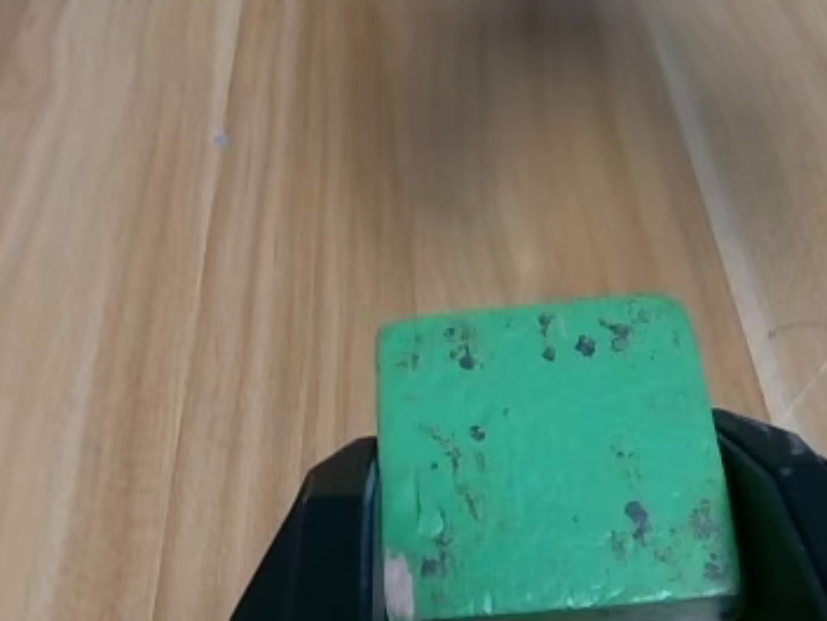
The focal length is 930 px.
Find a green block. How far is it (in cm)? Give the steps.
Position in the image: (554, 497)
Edge pixels: (383, 508), (722, 482)
Size in pixels = sqrt((722 - 383)^2 + (508 - 482)^2) = 340 px
Physical size: about 3.8 cm
Distance = focal length * physical size / size in pixels = 930 * 3.8 / 340 = 10.4 cm
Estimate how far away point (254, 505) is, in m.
0.208
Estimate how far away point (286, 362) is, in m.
0.231
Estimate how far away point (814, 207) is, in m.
0.250
